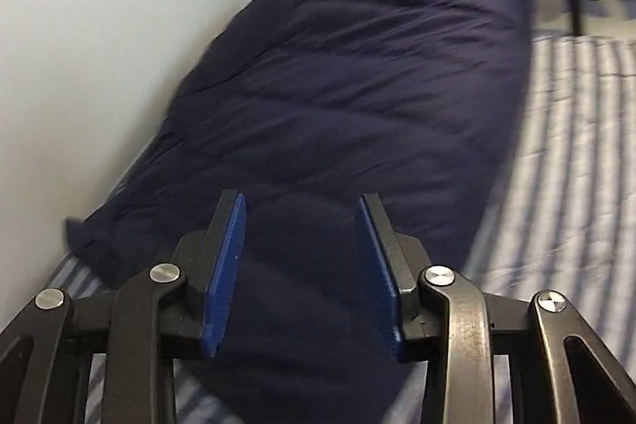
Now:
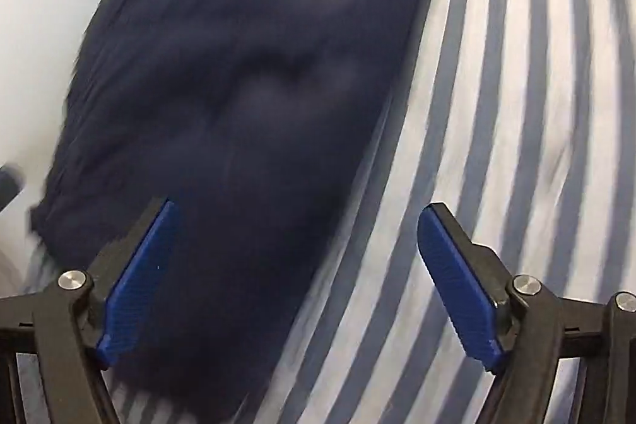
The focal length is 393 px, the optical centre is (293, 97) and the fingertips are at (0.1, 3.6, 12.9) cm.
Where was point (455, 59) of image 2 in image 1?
[531, 192]
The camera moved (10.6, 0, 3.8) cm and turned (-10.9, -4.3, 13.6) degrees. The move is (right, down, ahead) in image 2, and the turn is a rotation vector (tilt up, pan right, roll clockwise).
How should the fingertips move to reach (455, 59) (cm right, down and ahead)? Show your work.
In image 1: (531, 192)
Lens distortion: too large to triangulate
Depth ≈ 18.2 cm
Right of the camera ≈ 8.0 cm
Down from the camera ≈ -1.9 cm
From the fingertips = (right, down, depth) − fingertips = (8.0, -1.9, 18.2) − (0.1, 3.6, 12.9) = (7.9, -5.5, 5.3) cm
Is that point where the fingertips would close? no
